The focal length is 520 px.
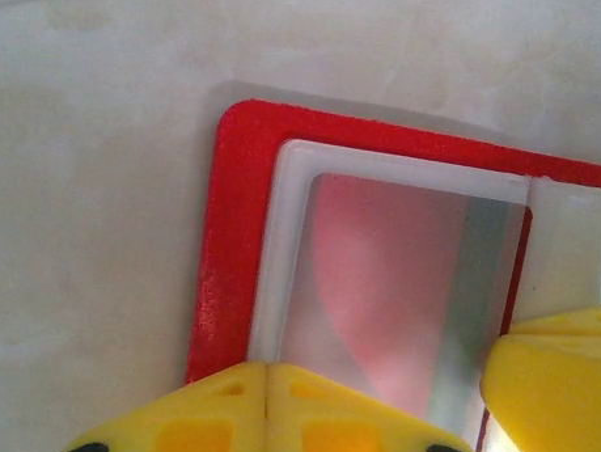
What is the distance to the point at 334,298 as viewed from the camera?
0.10 meters

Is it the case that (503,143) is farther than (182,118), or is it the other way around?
(503,143)

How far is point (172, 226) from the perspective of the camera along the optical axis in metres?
0.09

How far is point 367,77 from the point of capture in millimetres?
102

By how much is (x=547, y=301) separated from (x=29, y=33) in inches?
4.86

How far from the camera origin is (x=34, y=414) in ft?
0.28

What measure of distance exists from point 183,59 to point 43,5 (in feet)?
0.07

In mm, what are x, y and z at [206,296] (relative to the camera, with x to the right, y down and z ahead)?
(-17, 12, 90)

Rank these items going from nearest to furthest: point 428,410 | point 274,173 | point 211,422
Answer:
point 211,422
point 274,173
point 428,410

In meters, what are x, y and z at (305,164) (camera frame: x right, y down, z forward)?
(0.001, -0.011, 0.094)

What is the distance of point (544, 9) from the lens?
0.12 meters

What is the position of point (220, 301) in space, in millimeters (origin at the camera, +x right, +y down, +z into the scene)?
(-14, 13, 91)

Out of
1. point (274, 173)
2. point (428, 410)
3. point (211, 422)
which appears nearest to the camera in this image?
point (211, 422)

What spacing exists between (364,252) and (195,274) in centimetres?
3.3

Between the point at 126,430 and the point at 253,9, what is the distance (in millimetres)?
70

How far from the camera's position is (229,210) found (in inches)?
3.52

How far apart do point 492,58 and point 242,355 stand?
0.08 m

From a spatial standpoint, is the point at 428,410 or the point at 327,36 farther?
the point at 428,410

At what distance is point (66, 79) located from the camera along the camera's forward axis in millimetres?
77

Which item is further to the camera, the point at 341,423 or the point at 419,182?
the point at 419,182

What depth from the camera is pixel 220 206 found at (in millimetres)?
89

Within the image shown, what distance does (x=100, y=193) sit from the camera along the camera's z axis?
3.25 inches

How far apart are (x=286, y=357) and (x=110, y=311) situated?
0.111 feet
